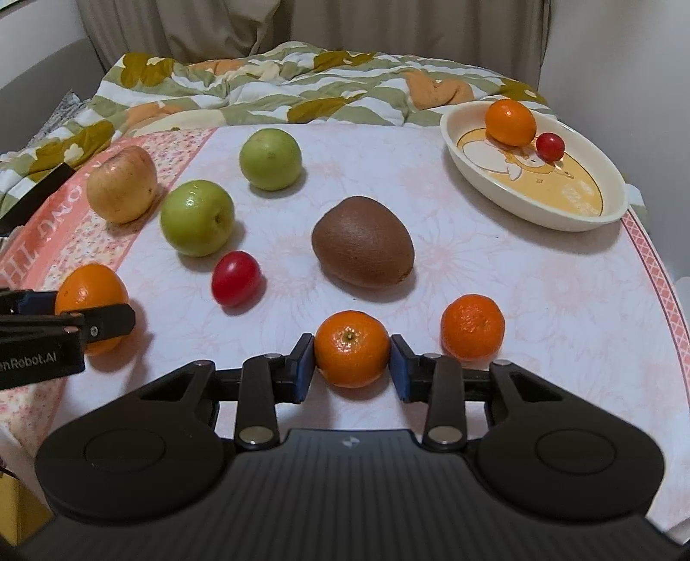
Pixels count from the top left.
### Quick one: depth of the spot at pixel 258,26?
100.0 centimeters.

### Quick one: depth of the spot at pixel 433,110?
75.7 centimeters.

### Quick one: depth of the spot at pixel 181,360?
16.8 centimeters.

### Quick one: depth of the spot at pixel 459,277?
20.2 centimeters.

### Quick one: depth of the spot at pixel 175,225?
18.7 centimeters.

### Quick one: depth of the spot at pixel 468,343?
15.1 centimeters.

